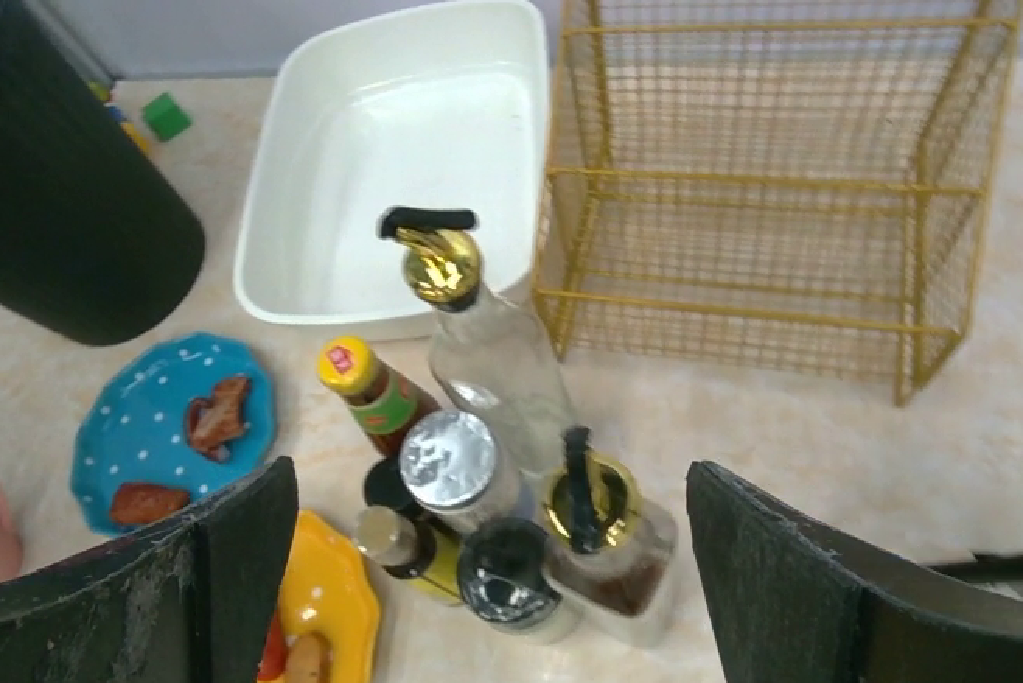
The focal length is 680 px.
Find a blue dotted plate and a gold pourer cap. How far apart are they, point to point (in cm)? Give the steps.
Blue dotted plate: at (134, 450), depth ≈ 60.3 cm
Gold pourer cap: at (445, 260), depth ≈ 29.1 cm
Gap in the image plane ≈ 33.1 cm
Depth gap = 60.3 - 29.1 = 31.2 cm
Total distance = sqrt(gap in the image plane^2 + depth gap^2) = sqrt(33.1^2 + 31.2^2) = 45.5 cm
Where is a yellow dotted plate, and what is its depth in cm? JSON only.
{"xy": [325, 595], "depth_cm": 50.5}
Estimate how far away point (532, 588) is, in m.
0.370
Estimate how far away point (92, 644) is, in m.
0.073
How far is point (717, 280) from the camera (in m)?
0.553
